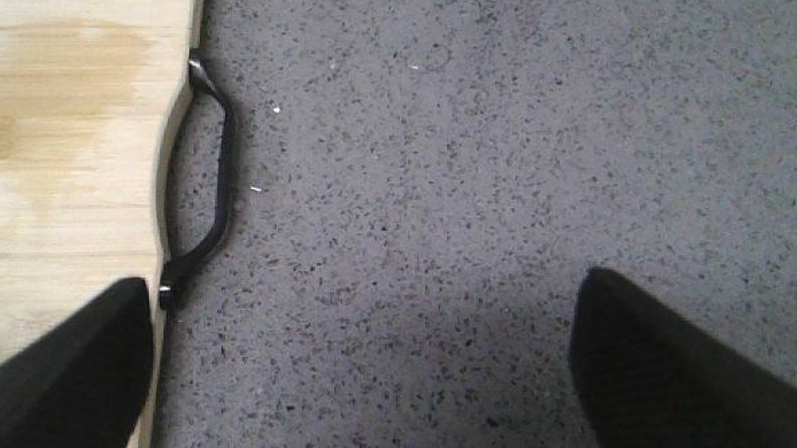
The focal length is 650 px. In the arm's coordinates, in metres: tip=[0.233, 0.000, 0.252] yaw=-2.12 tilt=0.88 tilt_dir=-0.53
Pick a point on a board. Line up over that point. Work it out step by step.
Board: pixel (70, 7)
Where the gripper would land: (385, 419)
Error right in the image ≈ -0.135 m
Error up in the image ≈ 0.172 m
Image right, in the arm's axes = (cos(yaw), sin(yaw)) = (cos(-2.12), sin(-2.12)) = (-0.522, -0.853)
Image up, in the arm's axes = (-sin(yaw), cos(yaw)) = (0.853, -0.522)
Move = error right × image right + error up × image up = -0.135 × (-0.522, -0.853) + 0.172 × (0.853, -0.522) = (0.217, 0.025) m
Goal = tip + move = (0.233, 0.000) + (0.217, 0.025) = (0.450, 0.025) m
Length of the move = √(0.217² + 0.025²) = 0.218 m
Lined up before moving (within 0.02 m)? 0.218 ≥ 0.02, so no
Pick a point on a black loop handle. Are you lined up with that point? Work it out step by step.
Black loop handle: pixel (181, 266)
Where the gripper would land: (385, 419)
Error right in the image ≈ -0.075 m
Error up in the image ≈ 0.053 m
Image right, in the arm's axes = (cos(yaw), sin(yaw)) = (cos(-2.12), sin(-2.12)) = (-0.522, -0.853)
Image up, in the arm's axes = (-sin(yaw), cos(yaw)) = (0.853, -0.522)
Move = error right × image right + error up × image up = -0.075 × (-0.522, -0.853) + 0.053 × (0.853, -0.522) = (0.084, 0.036) m
Goal = tip + move = (0.233, 0.000) + (0.084, 0.036) = (0.317, 0.036) m
Length of the move = √(0.084² + 0.036²) = 0.091 m
Lined up (within 0.02 m)? 0.091 ≥ 0.02, so no
